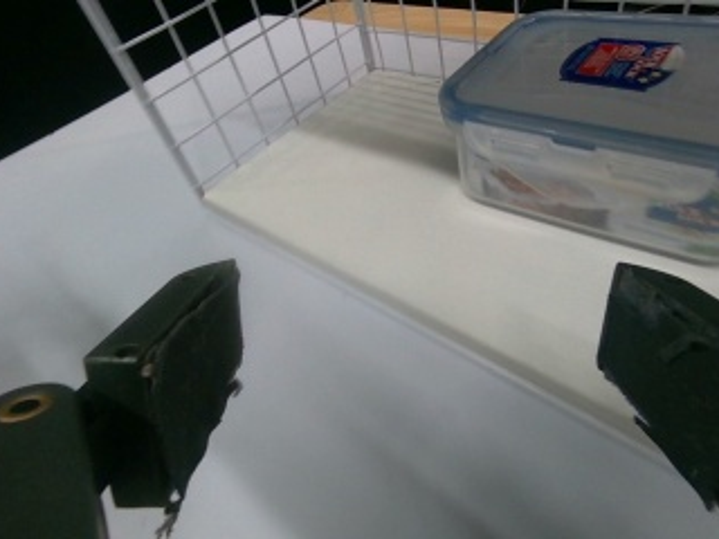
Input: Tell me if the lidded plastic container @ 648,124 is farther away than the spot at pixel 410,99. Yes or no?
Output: No.
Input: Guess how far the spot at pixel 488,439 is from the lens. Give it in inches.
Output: Approximately 6.3in.
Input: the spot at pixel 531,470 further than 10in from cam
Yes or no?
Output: No.
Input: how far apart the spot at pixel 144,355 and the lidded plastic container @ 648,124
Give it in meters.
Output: Approximately 0.159m.
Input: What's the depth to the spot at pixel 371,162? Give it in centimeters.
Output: Approximately 26.3cm.
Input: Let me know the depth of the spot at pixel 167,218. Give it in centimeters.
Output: Approximately 29.6cm.
